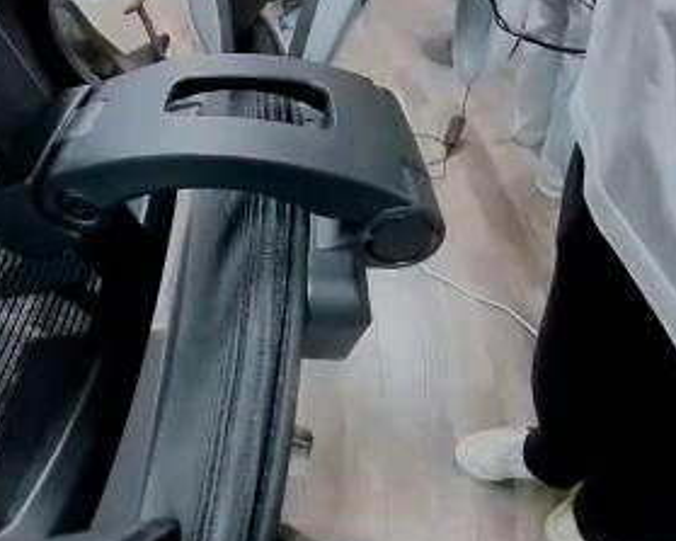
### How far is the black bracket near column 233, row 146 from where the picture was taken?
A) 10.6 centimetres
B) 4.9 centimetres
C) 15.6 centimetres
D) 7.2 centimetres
A)

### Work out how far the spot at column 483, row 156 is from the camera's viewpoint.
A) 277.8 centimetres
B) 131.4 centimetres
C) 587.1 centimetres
B)

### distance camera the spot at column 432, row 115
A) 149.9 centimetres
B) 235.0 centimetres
A)

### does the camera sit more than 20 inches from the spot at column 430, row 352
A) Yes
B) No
A)

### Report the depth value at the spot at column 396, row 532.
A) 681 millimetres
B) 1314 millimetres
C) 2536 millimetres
A)

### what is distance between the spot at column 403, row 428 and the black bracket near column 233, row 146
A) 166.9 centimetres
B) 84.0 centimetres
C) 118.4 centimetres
B)

